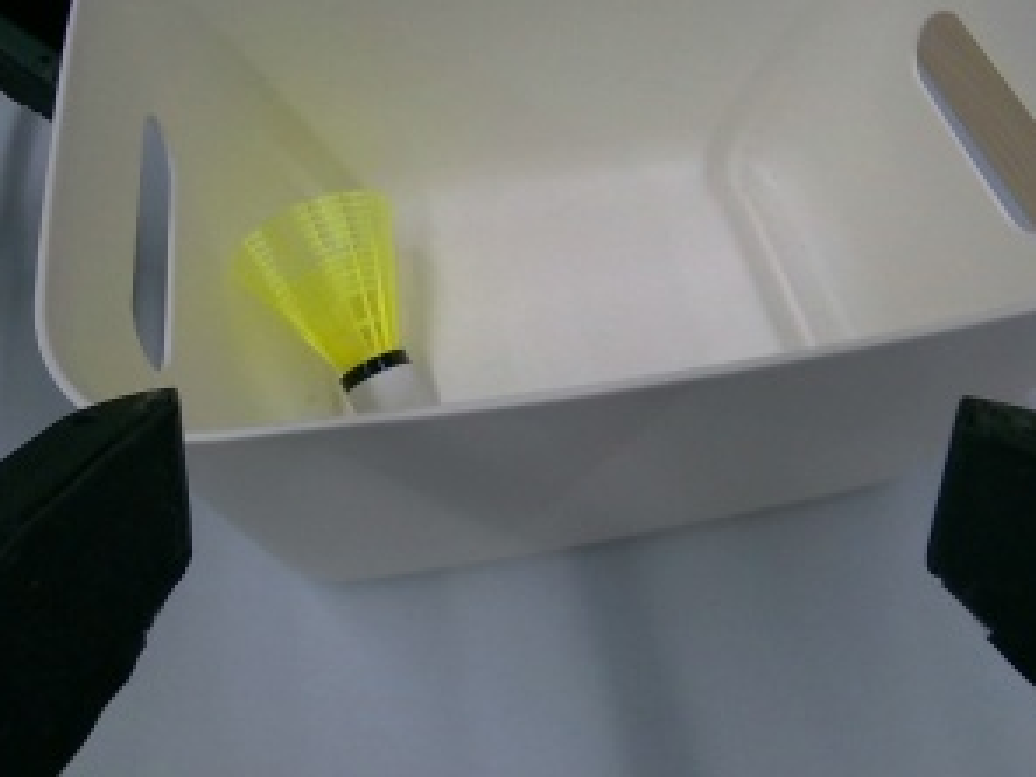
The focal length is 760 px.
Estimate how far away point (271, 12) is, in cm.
25.6
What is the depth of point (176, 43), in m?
0.235
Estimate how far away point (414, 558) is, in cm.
23.0
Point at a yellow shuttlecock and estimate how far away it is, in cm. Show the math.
Location: (337, 295)
Endpoints: (304, 203), (347, 394)
Size in the image = sqrt((347 - 304)^2 + (394 - 203)^2) = 196 px
Physical size ≈ 7.0 cm
Distance from the camera = focal length * physical size / size in the image = 760 * 7.0 / 196 = 27.1 cm
